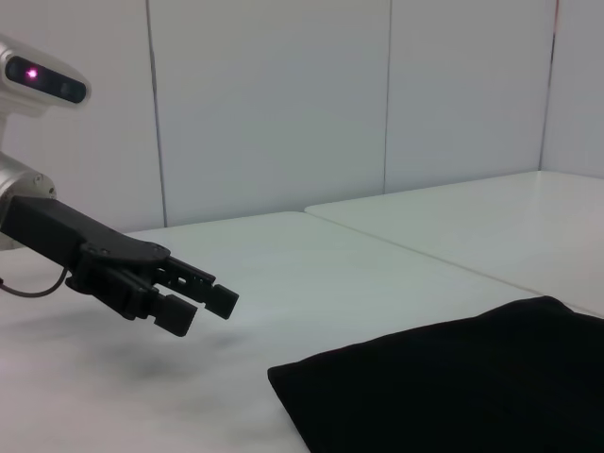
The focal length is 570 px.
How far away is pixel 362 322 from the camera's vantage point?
18.80 inches

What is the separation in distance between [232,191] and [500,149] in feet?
1.851

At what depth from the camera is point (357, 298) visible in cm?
52.7

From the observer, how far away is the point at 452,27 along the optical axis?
0.977m

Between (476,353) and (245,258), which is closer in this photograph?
(476,353)

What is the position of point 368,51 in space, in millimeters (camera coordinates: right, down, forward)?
(95, -278, 903)

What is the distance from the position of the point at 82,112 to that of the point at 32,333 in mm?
342

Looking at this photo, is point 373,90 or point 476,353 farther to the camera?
point 373,90

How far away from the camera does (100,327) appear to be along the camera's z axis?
1.556ft

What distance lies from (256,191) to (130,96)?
225 millimetres

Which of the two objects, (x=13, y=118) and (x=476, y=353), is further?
(x=13, y=118)

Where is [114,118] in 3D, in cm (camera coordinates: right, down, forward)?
(-24.7, -14.0, 73.5)

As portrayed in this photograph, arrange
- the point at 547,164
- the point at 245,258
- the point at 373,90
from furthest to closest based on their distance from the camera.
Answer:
the point at 547,164 → the point at 373,90 → the point at 245,258

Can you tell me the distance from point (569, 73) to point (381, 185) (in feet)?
1.465

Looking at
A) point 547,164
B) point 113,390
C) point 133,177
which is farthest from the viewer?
point 547,164

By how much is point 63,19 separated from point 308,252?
0.397m

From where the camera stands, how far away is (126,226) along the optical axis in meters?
0.773

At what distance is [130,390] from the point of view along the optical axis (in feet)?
1.244

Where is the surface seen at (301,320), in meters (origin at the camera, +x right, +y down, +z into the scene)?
(-0.006, 0.078, 0.482)

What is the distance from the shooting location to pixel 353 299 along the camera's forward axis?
524mm

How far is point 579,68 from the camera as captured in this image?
42.67 inches

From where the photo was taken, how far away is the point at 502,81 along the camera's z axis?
1.070 m

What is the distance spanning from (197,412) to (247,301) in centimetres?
18.0
